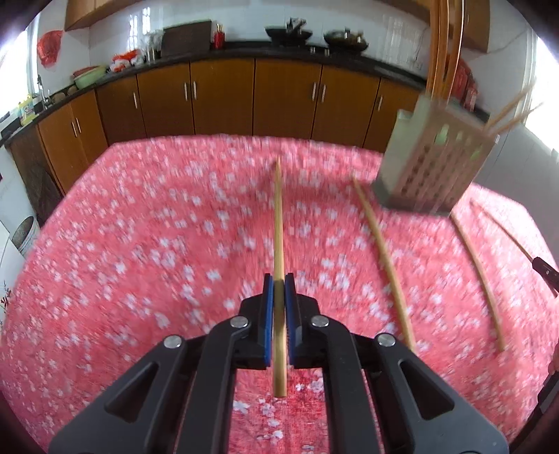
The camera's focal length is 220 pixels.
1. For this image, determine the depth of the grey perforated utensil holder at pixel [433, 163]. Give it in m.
0.183 m
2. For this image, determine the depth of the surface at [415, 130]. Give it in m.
0.162 m
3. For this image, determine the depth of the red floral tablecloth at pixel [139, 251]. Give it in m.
0.164 m
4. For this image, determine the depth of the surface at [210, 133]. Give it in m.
1.245 m
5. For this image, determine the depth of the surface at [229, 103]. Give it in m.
1.099 m
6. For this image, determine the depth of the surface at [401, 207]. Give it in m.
0.233 m
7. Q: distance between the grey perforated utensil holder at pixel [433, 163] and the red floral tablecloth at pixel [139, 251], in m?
0.311 m
